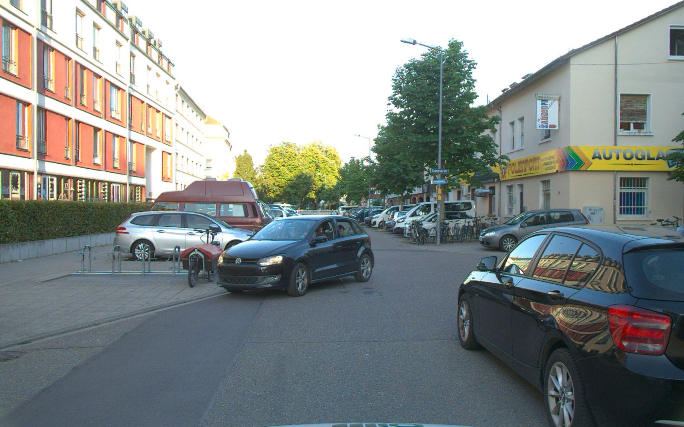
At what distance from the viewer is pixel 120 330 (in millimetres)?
7812

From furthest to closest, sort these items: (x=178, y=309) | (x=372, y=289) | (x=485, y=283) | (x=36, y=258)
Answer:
(x=36, y=258) > (x=372, y=289) > (x=178, y=309) > (x=485, y=283)

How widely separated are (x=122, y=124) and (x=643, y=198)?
36.5 m

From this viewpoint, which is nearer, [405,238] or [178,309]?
[178,309]

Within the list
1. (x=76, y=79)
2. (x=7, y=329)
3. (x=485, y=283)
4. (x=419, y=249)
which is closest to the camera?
(x=485, y=283)

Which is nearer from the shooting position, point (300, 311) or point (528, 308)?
point (528, 308)

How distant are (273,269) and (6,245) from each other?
32.7 ft

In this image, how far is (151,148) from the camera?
52649 mm

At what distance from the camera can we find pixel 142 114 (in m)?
49.9

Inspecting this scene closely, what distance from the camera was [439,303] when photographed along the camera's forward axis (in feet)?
31.2

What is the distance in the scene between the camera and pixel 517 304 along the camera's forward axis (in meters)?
4.96

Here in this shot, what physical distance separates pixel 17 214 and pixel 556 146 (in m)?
22.0

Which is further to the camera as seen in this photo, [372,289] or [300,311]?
[372,289]

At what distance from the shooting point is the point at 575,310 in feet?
12.7

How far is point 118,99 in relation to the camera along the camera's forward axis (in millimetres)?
44267

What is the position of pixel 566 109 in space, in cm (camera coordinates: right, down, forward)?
(978, -429, 2571)

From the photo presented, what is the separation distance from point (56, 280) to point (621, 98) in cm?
2346

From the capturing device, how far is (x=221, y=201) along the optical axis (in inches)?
781

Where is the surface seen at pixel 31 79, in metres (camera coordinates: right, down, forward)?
(-16.82, -6.64, 30.58)

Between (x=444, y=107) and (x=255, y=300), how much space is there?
62.8 ft

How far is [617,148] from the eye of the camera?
25187 millimetres

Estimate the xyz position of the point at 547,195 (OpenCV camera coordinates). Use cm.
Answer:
(998, -70, 2871)

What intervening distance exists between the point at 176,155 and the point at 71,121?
81.9 feet
